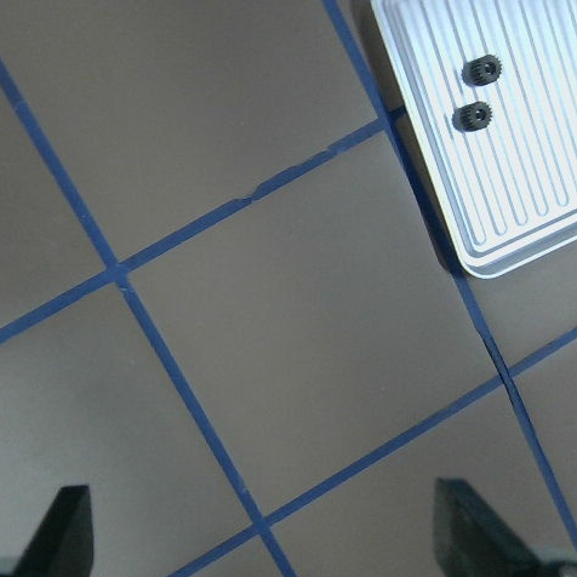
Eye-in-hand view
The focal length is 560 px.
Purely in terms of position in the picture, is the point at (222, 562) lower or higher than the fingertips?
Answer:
Lower.
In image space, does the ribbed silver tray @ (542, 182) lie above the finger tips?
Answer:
Yes.
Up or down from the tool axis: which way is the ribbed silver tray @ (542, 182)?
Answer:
Up.
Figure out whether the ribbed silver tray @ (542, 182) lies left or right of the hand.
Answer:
Right.
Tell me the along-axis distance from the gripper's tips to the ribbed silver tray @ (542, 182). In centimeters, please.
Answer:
31.8 cm.
